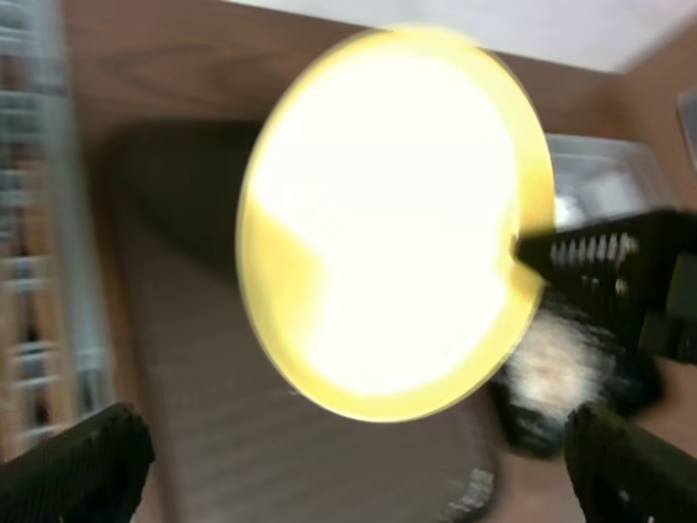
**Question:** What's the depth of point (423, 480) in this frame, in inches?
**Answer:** 16.2

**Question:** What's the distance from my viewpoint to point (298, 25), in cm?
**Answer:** 54.6

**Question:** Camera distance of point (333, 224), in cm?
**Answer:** 21.2

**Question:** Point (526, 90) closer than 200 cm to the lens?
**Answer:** Yes

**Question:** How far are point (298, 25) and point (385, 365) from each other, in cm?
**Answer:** 45.1

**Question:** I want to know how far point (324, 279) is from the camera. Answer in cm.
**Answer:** 21.5

